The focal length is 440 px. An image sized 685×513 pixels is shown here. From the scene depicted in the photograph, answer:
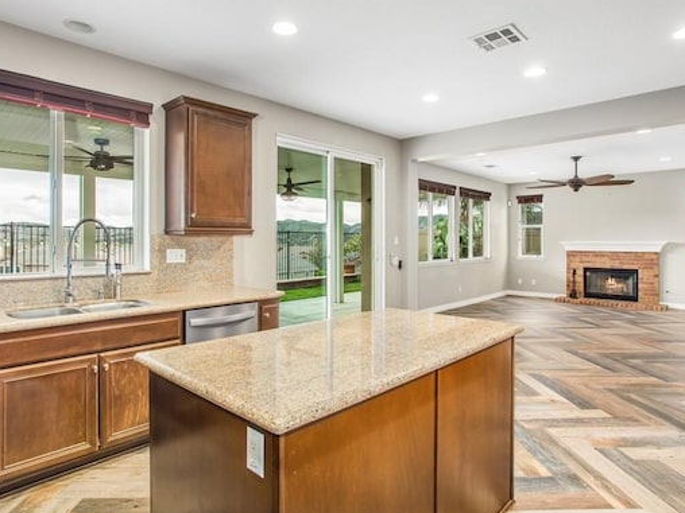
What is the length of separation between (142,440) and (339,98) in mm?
3318

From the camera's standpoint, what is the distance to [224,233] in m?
3.48

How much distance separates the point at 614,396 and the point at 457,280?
15.8ft

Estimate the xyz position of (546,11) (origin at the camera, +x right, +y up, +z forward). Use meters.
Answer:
(1.22, 1.47, 2.67)

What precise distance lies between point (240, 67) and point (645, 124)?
12.1 ft

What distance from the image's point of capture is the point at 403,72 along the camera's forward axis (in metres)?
3.60

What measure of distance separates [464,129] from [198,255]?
11.6 ft

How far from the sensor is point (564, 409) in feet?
11.3

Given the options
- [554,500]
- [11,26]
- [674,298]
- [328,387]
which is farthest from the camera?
[674,298]

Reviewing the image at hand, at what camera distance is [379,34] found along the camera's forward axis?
294 cm

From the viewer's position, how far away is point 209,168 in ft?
11.0

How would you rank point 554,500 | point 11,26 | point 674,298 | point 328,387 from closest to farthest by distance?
point 328,387
point 554,500
point 11,26
point 674,298

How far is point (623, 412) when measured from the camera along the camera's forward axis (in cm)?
339

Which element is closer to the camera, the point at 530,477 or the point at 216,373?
the point at 216,373

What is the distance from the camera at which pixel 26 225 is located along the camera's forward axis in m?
2.85

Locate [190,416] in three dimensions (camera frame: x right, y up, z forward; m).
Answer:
(-0.47, -0.49, 1.34)

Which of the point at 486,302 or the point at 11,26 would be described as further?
the point at 486,302

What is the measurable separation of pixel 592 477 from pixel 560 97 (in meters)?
3.31

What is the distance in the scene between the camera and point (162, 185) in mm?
3410

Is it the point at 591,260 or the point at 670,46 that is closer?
the point at 670,46

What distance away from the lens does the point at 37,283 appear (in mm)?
2794

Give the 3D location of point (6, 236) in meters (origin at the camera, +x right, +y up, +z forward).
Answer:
(-2.16, 0.13, 2.76)

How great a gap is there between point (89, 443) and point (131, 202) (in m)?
1.77
